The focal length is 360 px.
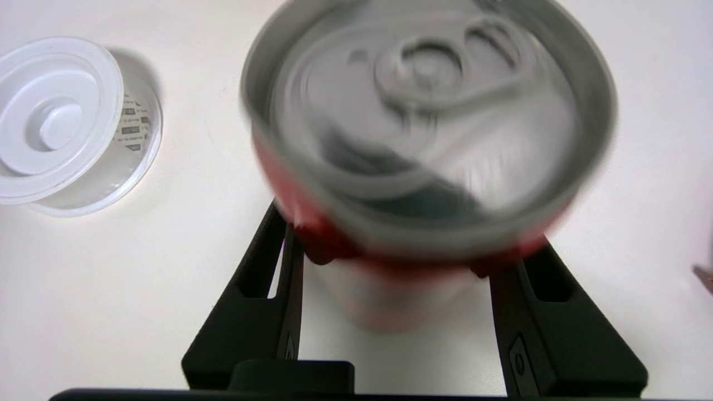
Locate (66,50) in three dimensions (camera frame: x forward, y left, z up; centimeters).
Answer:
(22.0, 18.0, 9.3)

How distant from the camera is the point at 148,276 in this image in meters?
0.209

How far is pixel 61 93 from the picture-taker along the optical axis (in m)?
0.223

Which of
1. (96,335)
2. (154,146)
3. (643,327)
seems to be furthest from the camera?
(154,146)

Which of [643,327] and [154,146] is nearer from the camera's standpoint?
[643,327]

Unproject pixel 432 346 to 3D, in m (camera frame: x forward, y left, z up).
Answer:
(0.182, -0.037, -0.073)

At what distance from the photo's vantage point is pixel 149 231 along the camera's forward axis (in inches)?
8.56

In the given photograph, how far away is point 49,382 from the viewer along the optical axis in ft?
0.646

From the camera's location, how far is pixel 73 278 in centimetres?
21.5

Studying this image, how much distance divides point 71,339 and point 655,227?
32.6cm

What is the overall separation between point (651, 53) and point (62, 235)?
0.380 m

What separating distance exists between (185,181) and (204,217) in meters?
0.028

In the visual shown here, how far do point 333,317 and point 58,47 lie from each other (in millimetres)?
234

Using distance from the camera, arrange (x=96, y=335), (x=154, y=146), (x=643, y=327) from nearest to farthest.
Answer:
(x=643, y=327) < (x=96, y=335) < (x=154, y=146)

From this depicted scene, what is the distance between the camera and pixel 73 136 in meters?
0.223

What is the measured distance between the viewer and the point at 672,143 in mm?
199

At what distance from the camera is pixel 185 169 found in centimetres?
22.6

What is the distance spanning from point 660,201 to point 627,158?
1.10 inches

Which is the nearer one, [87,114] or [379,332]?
[379,332]

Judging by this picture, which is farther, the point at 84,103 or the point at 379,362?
the point at 84,103

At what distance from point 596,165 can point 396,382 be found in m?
0.157

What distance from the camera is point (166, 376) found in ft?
0.626

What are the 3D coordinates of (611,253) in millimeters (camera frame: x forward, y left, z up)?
(187, -131, -26)
